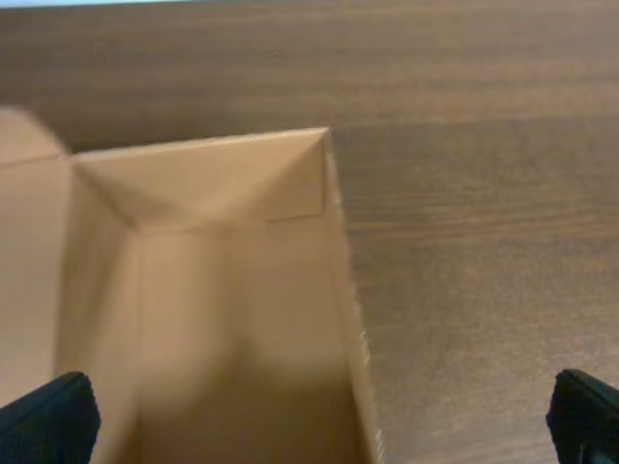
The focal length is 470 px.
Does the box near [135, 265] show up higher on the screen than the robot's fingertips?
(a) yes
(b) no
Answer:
(a) yes
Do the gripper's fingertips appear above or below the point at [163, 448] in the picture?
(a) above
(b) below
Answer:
(a) above
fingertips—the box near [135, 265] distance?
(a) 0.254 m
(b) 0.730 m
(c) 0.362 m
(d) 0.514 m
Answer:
(a) 0.254 m
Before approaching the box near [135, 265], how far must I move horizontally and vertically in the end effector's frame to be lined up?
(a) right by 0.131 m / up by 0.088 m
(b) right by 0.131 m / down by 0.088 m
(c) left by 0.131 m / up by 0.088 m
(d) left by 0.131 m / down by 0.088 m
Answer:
(d) left by 0.131 m / down by 0.088 m
